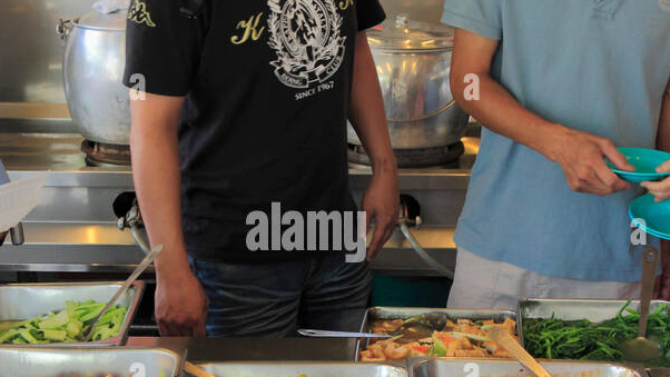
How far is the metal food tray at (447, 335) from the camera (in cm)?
250.4
